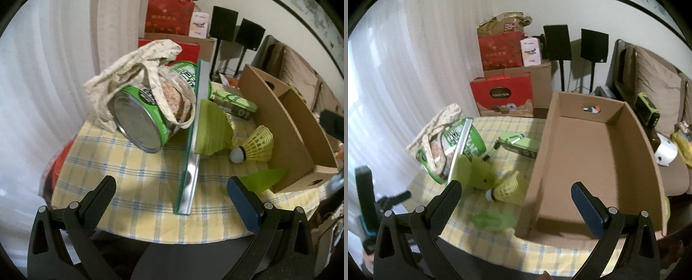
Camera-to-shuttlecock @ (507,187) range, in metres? roughly 0.228 metres
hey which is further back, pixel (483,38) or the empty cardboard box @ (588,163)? pixel (483,38)
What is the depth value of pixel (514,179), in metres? roughly 0.229 metres
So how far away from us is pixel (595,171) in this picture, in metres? roughly 0.254 metres
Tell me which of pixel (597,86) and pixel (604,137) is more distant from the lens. pixel (597,86)
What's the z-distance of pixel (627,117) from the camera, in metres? roughly 0.270 metres
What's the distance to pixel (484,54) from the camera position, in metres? roughly 0.579 metres
